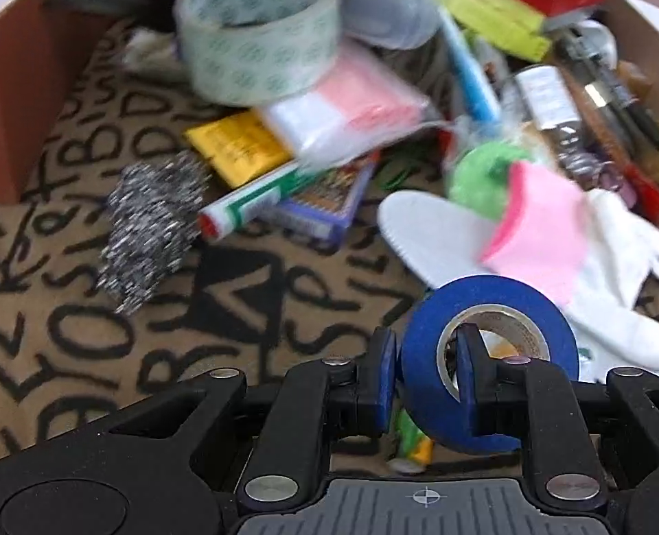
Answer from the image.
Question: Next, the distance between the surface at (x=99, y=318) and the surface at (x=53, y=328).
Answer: 2.4 cm

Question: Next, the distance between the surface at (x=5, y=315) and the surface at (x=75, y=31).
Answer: 19.8 cm

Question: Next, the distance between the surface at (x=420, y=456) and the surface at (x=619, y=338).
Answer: 13.5 cm

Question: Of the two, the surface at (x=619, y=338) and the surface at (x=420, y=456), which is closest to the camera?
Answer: the surface at (x=420, y=456)

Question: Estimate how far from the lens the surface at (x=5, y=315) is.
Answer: 20.5 cm

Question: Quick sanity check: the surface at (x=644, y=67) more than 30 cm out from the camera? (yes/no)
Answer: yes

